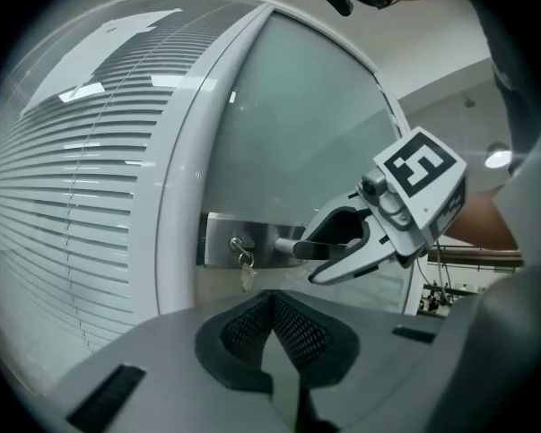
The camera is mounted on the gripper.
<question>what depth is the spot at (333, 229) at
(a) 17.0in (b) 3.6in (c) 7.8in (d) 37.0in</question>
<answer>c</answer>
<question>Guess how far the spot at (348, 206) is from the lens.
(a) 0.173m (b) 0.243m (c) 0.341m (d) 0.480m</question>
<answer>a</answer>
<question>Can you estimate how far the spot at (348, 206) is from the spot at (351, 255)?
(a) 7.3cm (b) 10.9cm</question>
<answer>a</answer>
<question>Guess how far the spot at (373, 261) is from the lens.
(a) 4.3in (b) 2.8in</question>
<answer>a</answer>
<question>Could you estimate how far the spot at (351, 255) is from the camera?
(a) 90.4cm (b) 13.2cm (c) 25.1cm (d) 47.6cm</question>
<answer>b</answer>
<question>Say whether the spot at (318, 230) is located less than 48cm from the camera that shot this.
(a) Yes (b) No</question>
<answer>a</answer>
